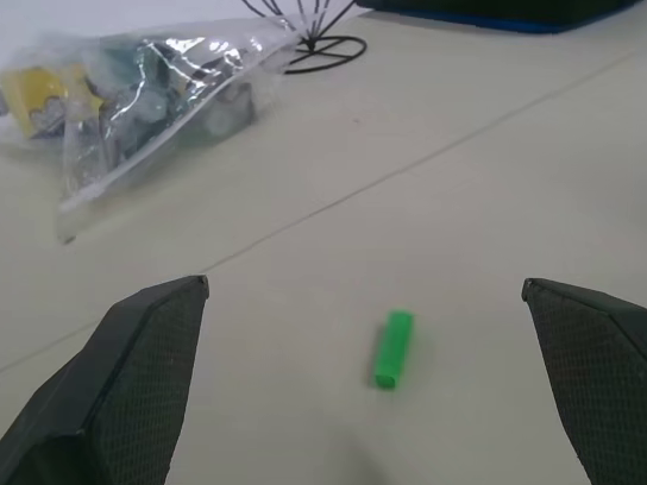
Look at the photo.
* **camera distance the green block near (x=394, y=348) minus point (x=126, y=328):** 4.3 inches
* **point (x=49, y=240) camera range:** 12.4 inches
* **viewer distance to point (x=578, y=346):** 3.2 inches
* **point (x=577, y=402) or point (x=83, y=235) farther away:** point (x=83, y=235)
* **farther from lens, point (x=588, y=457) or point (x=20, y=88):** point (x=20, y=88)
